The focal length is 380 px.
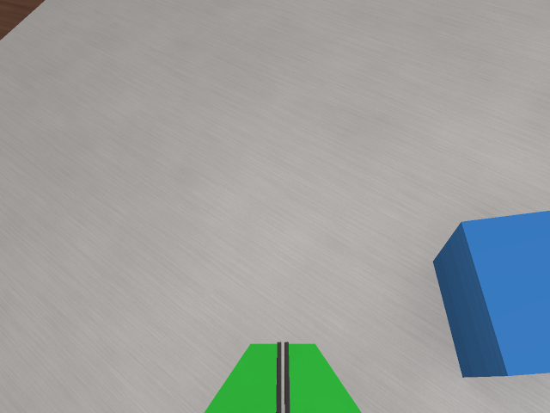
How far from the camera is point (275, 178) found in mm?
169

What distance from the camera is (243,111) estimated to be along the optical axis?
18.8 cm

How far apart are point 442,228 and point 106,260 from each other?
0.460 ft

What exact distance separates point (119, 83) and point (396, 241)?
168mm

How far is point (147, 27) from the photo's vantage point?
8.92 inches

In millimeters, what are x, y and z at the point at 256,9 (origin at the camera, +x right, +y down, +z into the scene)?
(-11, -112, 217)

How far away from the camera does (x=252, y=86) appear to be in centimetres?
19.4

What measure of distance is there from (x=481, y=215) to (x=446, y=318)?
43 mm

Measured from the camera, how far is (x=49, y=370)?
0.495ft

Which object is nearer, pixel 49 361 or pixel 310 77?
pixel 49 361

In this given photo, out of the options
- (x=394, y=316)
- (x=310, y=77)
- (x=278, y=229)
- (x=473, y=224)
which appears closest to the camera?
(x=473, y=224)

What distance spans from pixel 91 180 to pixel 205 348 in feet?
0.33

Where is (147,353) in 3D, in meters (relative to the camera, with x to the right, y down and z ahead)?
(-0.049, 0.056, 0.147)

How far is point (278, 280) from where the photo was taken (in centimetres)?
15.0

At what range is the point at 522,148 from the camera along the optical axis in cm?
15.5

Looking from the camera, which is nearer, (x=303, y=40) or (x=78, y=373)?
(x=78, y=373)

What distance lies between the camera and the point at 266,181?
0.555 ft
